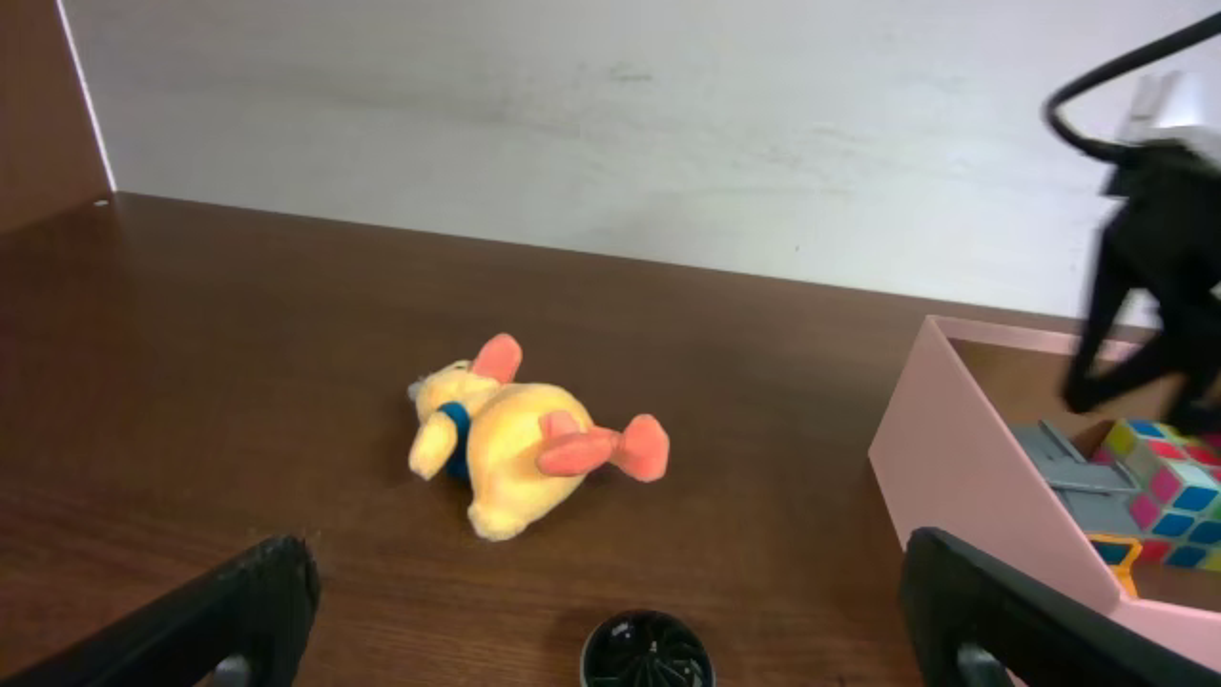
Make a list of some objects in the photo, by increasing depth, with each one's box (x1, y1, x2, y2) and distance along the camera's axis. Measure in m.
1. yellow plush toy: [408, 334, 670, 540]; 0.296 m
2. pink box: [870, 317, 1221, 670]; 0.305 m
3. colorful puzzle cube: [1129, 492, 1196, 538]; 0.326 m
4. colorful puzzle cube: [1164, 544, 1210, 569]; 0.330 m
5. gray plastic object: [1011, 422, 1141, 536]; 0.332 m

